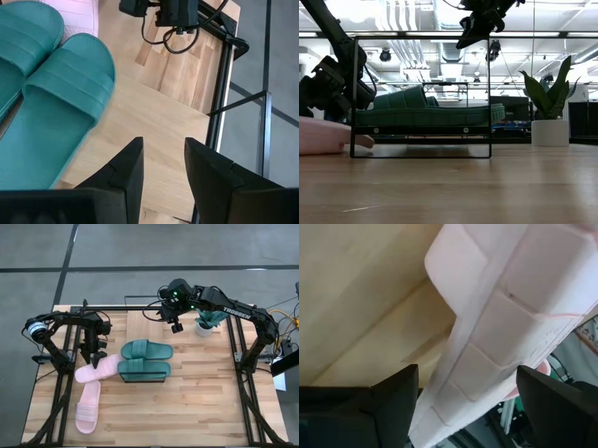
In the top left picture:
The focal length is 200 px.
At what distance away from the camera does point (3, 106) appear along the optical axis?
0.249 m

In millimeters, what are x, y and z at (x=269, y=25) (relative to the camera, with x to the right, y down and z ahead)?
(1394, -1004, 2318)

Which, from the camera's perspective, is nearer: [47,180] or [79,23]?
[47,180]

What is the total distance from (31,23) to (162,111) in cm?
24.2

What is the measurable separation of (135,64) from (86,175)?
0.246m

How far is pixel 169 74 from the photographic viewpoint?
46.1 cm

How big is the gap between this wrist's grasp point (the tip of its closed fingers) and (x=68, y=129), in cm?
20.6

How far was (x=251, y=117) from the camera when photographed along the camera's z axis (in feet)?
5.829

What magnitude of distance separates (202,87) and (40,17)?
357 mm

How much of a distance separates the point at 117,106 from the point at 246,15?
2.403 meters

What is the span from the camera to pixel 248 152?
65.47 inches

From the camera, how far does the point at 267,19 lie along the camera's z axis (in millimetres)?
2335

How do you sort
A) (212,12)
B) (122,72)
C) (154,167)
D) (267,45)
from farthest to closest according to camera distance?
(267,45)
(212,12)
(122,72)
(154,167)

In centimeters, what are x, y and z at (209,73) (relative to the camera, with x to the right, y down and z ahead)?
(15.2, -9.8, 51.1)

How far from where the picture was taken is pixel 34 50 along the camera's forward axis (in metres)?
0.256

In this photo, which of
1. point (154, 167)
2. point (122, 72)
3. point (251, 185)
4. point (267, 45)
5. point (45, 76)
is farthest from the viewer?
point (267, 45)

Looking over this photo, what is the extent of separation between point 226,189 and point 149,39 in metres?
0.444

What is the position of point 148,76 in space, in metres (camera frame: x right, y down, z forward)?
(-0.003, -0.076, 0.436)

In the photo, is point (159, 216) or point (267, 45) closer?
point (159, 216)

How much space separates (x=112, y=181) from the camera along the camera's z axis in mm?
62

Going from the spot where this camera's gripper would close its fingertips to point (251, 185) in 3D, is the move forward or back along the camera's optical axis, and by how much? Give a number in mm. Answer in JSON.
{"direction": "back", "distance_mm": 47}

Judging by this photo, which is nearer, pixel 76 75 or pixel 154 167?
pixel 76 75

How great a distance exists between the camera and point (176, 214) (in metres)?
0.331

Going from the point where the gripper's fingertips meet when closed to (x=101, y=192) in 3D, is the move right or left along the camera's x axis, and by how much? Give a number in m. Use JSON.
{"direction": "left", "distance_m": 0.019}

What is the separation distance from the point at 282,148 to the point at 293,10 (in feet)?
6.461

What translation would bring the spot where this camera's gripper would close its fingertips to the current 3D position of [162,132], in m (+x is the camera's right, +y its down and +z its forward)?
(0.013, 0.018, 0.252)

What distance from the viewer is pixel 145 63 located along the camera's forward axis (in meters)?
0.443
